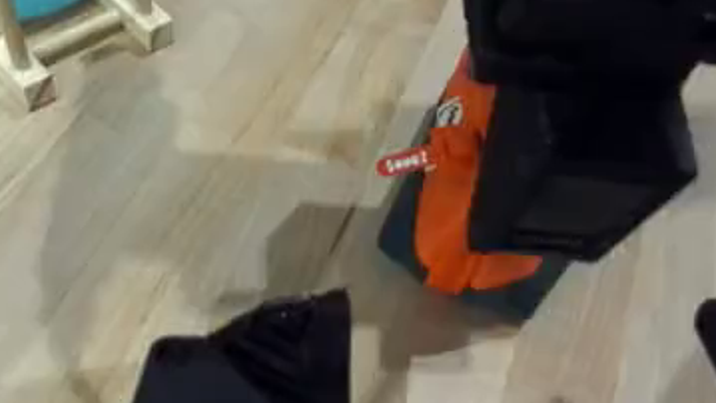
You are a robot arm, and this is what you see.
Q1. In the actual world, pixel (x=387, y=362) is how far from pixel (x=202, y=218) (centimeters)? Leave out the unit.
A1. 10.5

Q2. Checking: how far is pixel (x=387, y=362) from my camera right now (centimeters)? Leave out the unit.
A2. 29.8

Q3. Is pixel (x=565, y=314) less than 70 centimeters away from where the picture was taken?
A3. yes

